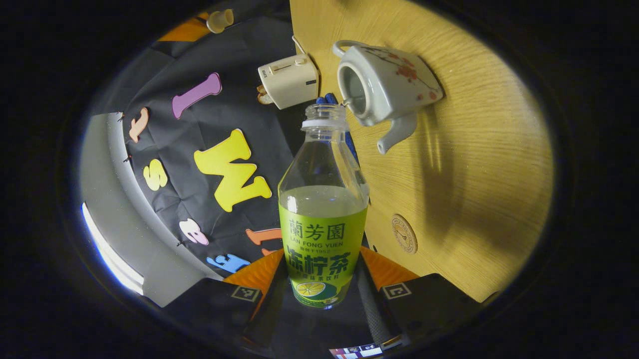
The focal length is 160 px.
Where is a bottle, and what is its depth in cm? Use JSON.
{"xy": [322, 187], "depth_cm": 8.6}
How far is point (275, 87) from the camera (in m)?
0.32
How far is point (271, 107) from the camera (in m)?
0.52
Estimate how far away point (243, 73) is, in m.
0.45
